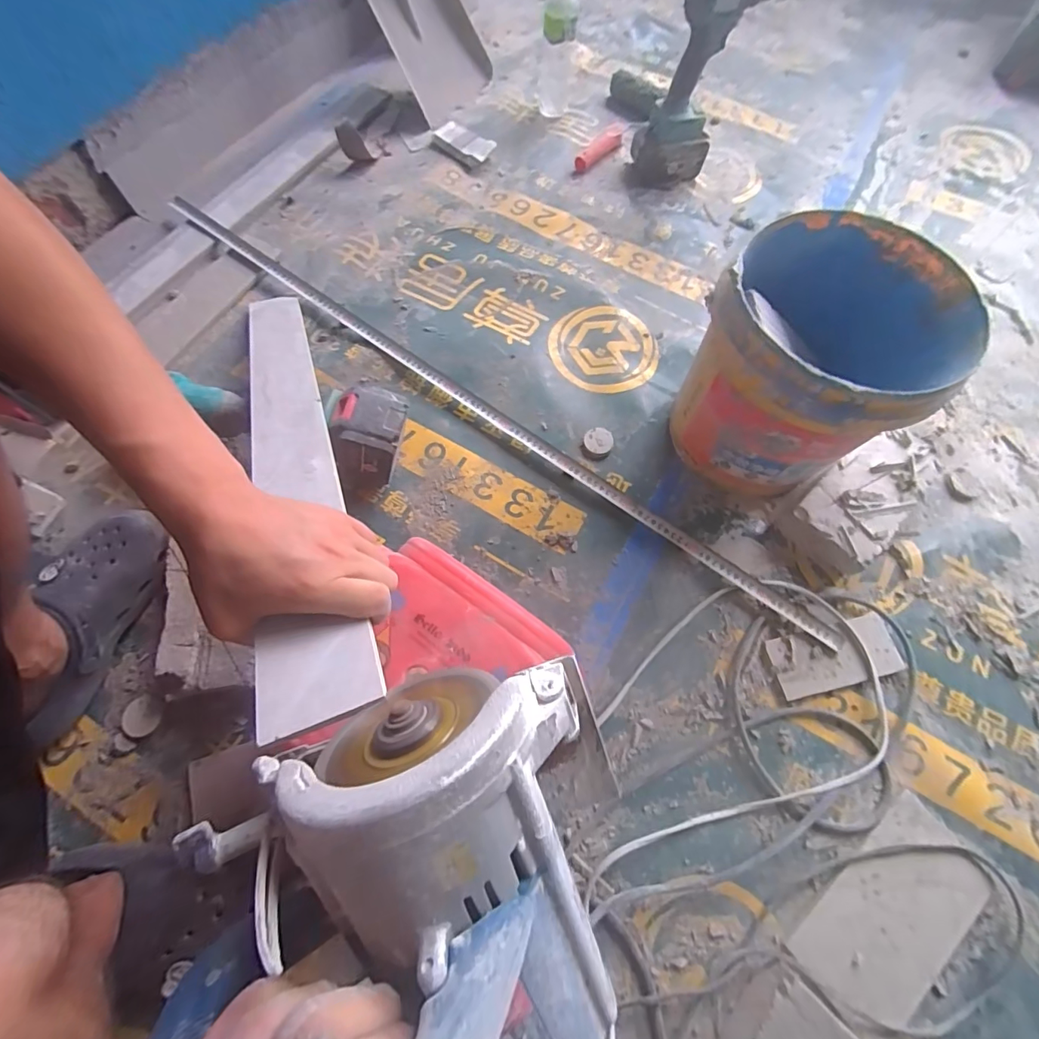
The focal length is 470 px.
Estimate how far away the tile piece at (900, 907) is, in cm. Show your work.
Edges: (957, 837), (830, 994)
Physical size ≈ 19.9 cm
Size in the image = √((957 - 830)² + (994 - 837)²) = 202 px
Distance = focal length × physical size / size in the image = 470 × 19.9 / 202 = 46.3 cm
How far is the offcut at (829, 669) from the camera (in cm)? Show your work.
Edges: (775, 672), (894, 641)
Physical size ≈ 14.4 cm
Size in the image = √((894 - 775)² + (672 - 641)²) = 123 px
Distance = focal length × physical size / size in the image = 470 × 14.4 / 123 = 55.0 cm
